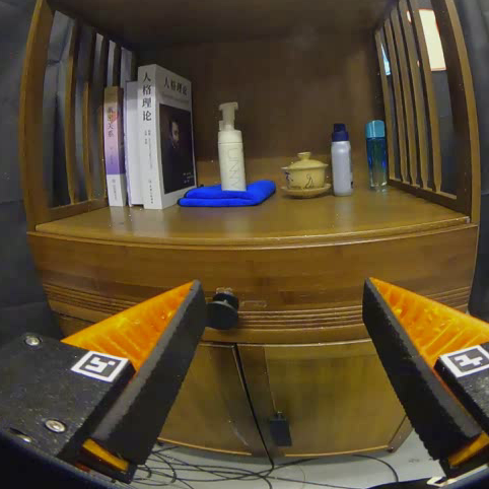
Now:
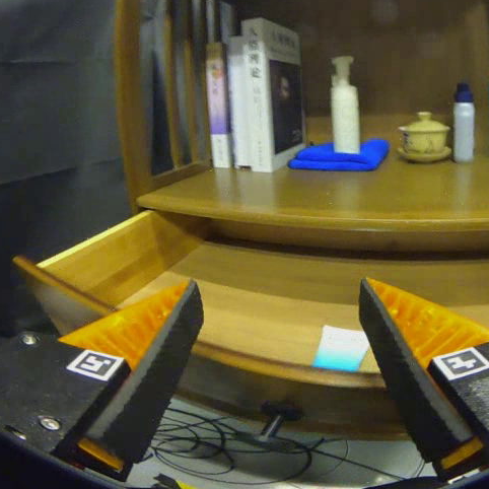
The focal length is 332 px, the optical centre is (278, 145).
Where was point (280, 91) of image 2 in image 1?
[170, 135]
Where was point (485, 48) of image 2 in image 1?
[363, 90]
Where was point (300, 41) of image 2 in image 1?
[192, 88]
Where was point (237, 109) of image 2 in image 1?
[130, 150]
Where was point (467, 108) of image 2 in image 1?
[343, 145]
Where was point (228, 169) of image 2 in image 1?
[122, 207]
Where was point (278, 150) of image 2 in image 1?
[168, 190]
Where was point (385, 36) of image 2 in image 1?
[269, 83]
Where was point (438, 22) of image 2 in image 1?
[320, 70]
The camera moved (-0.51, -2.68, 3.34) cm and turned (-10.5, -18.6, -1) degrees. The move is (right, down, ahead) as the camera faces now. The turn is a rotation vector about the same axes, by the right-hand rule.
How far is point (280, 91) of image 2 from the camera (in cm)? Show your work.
Same point in image 1: (170, 135)
Lens distortion: too large to triangulate
Depth by eye ≈ 51.5 cm
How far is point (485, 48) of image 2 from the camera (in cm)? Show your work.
Same point in image 1: (363, 90)
Lens distortion: too large to triangulate
Depth by eye ≈ 50.1 cm
